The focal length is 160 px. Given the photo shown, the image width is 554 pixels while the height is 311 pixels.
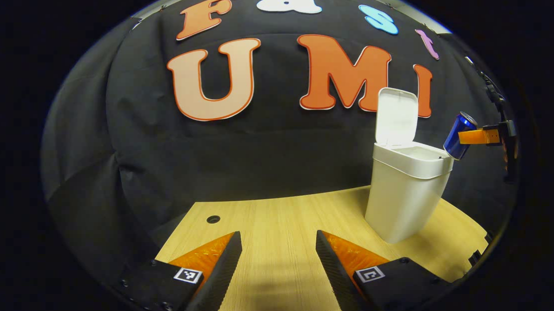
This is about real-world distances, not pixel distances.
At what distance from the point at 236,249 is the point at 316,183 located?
494mm

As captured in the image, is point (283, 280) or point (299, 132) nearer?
point (283, 280)

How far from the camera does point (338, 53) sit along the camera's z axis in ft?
1.241

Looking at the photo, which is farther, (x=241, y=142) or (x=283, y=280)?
(x=241, y=142)

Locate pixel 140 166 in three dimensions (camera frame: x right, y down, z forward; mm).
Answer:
(-488, 33, 418)

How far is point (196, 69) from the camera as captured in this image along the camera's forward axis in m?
0.383

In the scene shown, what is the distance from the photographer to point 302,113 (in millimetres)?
466

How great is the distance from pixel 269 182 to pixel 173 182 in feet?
1.272

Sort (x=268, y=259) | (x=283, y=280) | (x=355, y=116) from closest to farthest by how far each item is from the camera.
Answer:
(x=283, y=280) → (x=268, y=259) → (x=355, y=116)

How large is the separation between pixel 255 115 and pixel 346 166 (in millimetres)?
376

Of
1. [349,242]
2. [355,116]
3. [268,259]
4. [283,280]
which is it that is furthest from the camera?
[355,116]

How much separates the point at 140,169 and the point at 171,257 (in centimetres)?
35.8

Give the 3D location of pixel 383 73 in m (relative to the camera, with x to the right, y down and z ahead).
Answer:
(0.373, -0.344, 0.403)

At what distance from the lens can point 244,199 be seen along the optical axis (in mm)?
593

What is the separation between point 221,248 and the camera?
100mm

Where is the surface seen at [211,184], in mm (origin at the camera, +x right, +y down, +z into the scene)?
(-249, 121, 558)

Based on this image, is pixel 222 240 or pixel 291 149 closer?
pixel 222 240

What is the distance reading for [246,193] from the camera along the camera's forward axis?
0.579 metres

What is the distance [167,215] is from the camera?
521 mm

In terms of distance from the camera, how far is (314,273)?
25.4 cm

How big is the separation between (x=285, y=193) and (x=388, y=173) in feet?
1.247

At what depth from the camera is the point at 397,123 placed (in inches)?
15.54

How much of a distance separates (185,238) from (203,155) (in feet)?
1.063
